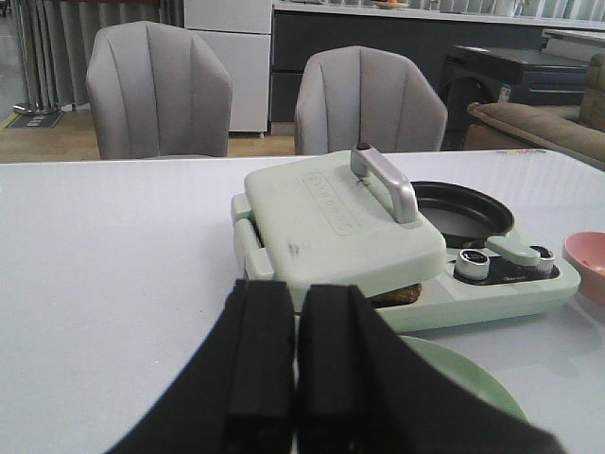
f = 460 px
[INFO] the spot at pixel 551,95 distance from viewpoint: 221.0 cm
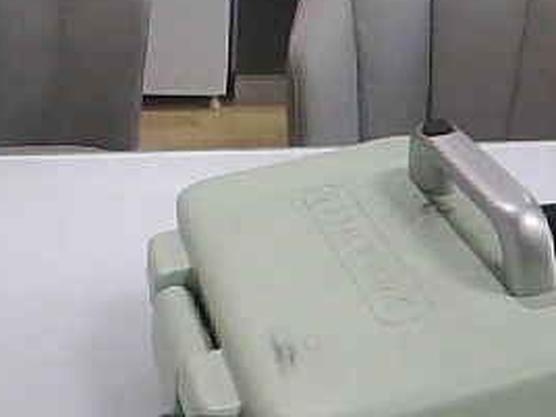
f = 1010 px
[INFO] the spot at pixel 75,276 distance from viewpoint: 71.0 cm
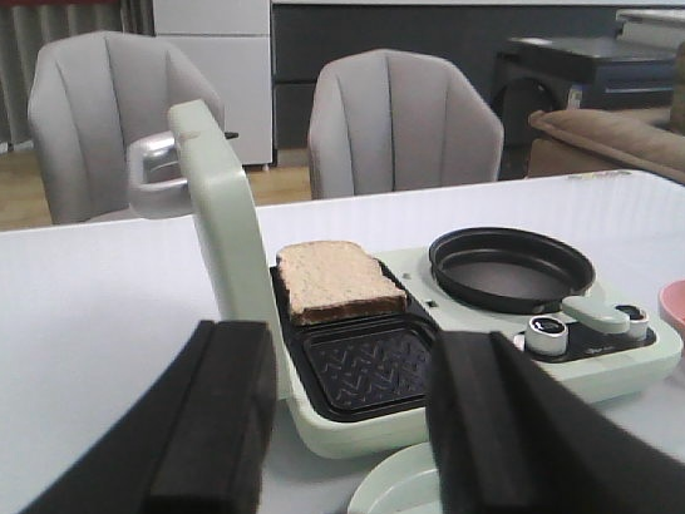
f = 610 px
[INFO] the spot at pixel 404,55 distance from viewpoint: 149.5 cm
